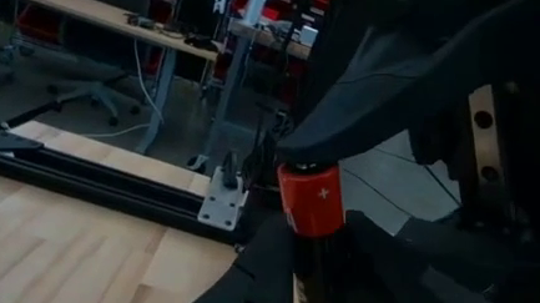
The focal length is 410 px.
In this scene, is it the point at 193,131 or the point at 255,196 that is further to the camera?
the point at 193,131

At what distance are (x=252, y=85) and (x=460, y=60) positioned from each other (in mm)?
3473

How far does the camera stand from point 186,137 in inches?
117.89

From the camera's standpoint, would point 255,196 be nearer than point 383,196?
Yes

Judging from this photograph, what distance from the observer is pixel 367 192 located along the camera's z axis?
10.219 feet

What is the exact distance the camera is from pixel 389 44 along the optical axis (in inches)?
4.65

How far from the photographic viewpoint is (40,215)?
18.45 inches

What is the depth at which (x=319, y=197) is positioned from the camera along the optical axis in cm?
8.8

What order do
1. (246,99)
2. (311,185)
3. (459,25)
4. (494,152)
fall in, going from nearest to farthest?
(311,185), (459,25), (494,152), (246,99)

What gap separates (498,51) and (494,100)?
0.035 m

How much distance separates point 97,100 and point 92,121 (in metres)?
0.307

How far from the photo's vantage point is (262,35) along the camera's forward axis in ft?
7.763

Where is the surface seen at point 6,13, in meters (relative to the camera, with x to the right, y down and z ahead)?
(-2.000, -1.052, 3.106)

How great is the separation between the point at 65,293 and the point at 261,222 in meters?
0.240

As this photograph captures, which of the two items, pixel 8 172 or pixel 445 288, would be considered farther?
pixel 8 172

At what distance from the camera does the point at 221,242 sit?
1.748ft

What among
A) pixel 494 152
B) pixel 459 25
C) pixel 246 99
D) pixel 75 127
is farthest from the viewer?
pixel 246 99

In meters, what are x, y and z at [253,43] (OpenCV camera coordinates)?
(-0.098, -0.662, 2.491)

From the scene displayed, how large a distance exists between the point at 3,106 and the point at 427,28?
2.993 meters

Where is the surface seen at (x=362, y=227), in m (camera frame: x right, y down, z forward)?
(0.021, 0.018, 0.092)

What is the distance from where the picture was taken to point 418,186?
3.665 meters

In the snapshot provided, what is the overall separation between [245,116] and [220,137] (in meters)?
0.319

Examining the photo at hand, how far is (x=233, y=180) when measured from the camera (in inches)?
25.16
